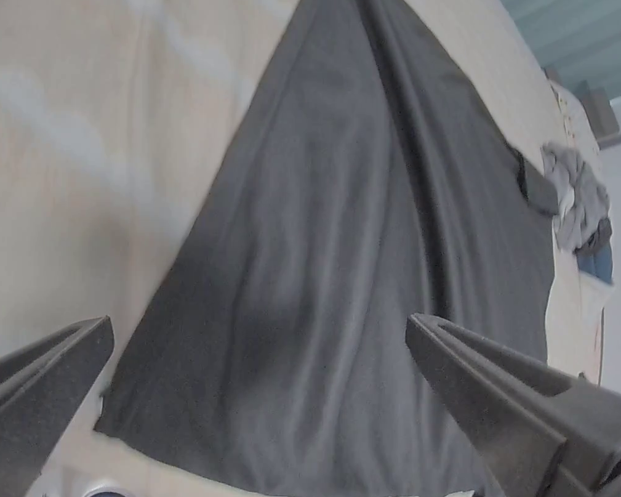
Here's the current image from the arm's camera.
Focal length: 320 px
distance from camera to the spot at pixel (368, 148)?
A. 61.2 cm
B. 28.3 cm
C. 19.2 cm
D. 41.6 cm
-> C. 19.2 cm
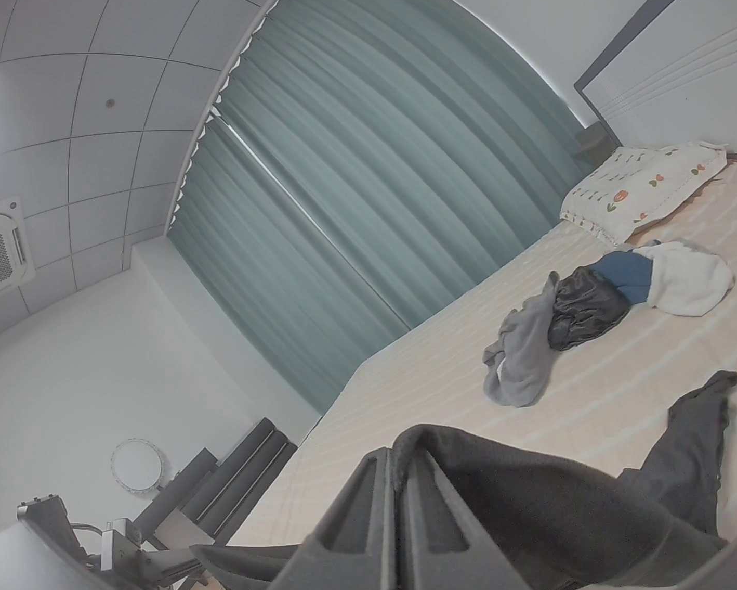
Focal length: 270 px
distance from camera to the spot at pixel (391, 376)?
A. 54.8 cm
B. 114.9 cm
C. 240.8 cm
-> B. 114.9 cm
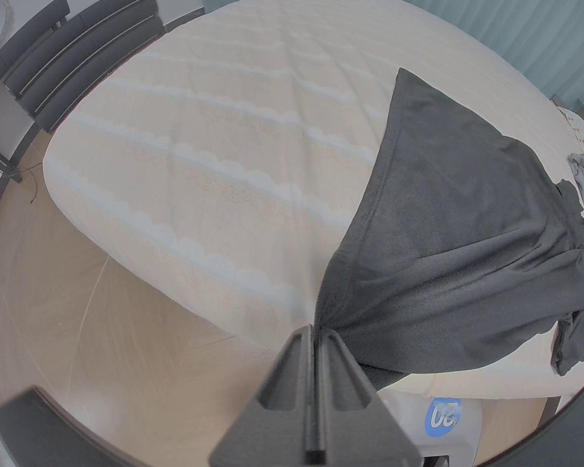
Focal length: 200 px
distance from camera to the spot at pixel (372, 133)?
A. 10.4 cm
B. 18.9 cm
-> B. 18.9 cm
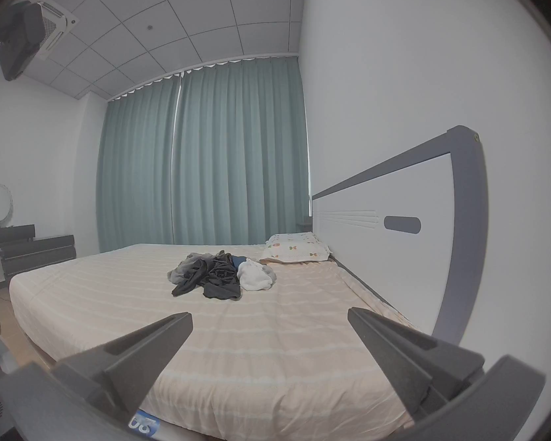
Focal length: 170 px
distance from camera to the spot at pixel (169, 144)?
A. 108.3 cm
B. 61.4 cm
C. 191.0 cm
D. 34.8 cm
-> C. 191.0 cm
